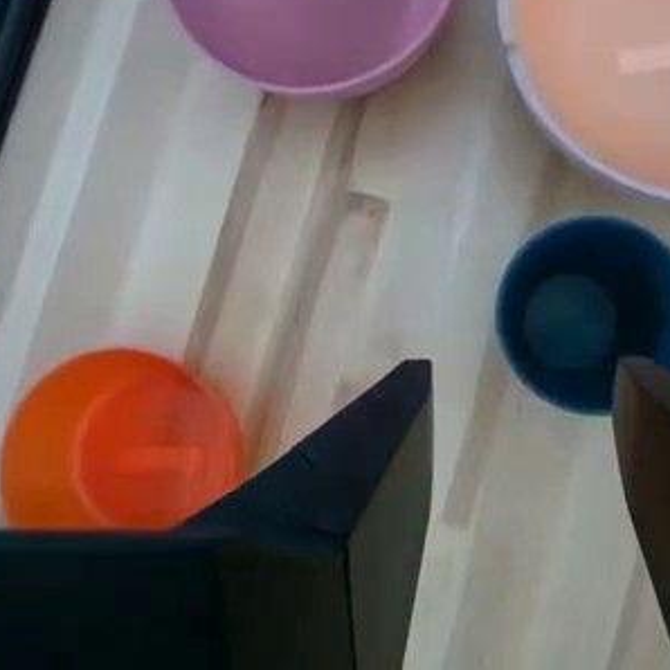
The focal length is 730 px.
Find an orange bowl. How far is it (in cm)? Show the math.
Location: (120, 444)
Endpoints: (3, 439), (243, 439)
Size in pixels = 243 - 3 = 240 px
True size ≈ 12.0 cm
Depth = focal length × true size / size in pixels = 730 × 12.0 / 240 = 36.5 cm
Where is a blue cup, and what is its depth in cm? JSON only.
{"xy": [594, 313], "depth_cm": 37.6}
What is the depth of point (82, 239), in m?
0.411
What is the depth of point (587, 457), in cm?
38.3
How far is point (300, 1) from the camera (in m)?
0.415
